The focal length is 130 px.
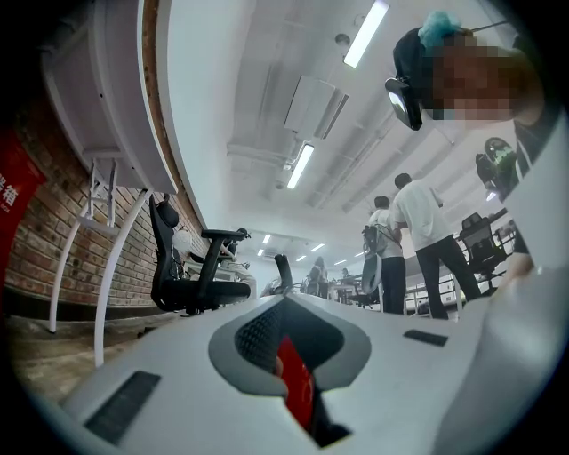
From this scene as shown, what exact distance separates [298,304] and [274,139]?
9.738 ft

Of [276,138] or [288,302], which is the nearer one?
[288,302]

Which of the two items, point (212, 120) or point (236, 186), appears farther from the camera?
point (236, 186)

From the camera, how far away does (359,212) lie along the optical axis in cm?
427.1

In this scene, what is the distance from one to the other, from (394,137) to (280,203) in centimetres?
342.4

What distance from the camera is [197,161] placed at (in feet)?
4.336

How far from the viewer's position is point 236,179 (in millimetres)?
3241

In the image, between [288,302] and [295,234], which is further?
[295,234]

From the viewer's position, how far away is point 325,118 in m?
1.774

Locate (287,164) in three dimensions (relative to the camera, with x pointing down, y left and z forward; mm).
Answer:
(-1279, -83, 2569)

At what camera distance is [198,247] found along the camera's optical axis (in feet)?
6.917

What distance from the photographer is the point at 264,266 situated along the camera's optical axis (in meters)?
5.093

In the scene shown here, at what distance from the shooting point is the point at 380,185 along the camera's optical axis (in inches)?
128.17

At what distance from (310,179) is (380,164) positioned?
6.065 feet

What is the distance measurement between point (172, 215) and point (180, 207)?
1.857ft

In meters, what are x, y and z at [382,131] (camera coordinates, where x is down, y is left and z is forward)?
(-1.911, -1.952, 1.942)

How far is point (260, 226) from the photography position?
4079 mm

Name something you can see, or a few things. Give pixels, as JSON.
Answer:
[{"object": "brick wall", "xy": [36, 259]}]
